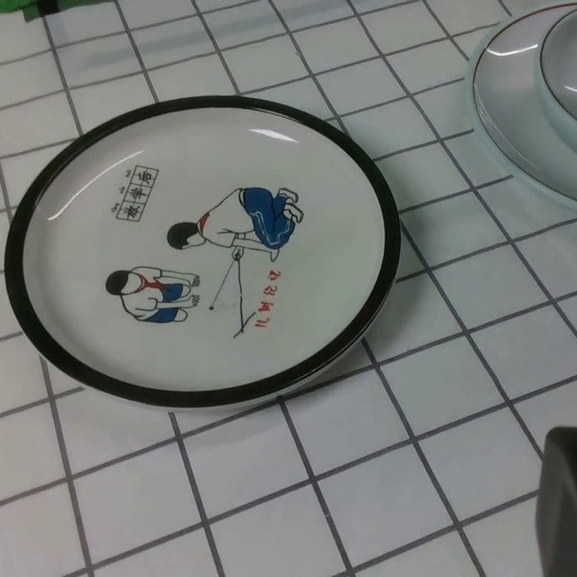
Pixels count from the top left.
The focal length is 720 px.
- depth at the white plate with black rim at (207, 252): 35.9 cm.
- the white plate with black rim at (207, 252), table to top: 2.3 cm.
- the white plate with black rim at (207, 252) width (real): 18.3 cm.
